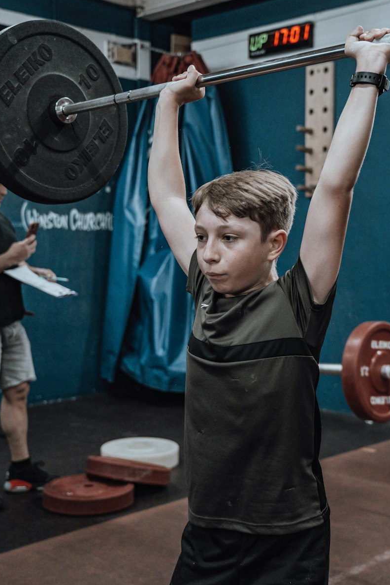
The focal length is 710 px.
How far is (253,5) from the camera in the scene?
3945 mm

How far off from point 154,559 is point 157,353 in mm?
1885

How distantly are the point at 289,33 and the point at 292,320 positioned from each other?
3.06 meters

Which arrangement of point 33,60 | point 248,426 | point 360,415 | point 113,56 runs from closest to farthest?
1. point 248,426
2. point 33,60
3. point 360,415
4. point 113,56

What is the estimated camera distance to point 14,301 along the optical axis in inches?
100

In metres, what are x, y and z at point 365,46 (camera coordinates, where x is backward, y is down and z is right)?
(-1.00, -0.36, 0.25)

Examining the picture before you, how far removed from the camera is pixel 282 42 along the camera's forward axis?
3.74m

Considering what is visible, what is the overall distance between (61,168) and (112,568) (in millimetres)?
1151

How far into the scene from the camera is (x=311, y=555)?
101 cm

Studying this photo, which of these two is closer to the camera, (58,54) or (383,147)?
(58,54)

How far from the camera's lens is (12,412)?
2.58 m

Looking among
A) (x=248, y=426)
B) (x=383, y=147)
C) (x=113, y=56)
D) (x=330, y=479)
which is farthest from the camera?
(x=113, y=56)

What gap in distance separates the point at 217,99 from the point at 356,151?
9.85 feet

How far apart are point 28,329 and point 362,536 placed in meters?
2.23

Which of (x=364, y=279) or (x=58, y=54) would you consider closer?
(x=58, y=54)

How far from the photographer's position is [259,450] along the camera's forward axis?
1022 millimetres

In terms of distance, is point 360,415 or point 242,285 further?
point 360,415

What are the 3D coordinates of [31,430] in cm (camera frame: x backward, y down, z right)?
(-344, 66, -78)

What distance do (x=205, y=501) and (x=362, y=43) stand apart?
2.32ft

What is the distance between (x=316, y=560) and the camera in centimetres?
101

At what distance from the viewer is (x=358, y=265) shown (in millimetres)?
3660

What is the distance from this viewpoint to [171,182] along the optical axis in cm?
127

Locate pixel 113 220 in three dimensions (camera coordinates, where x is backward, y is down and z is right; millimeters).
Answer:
(-4185, -424, -481)
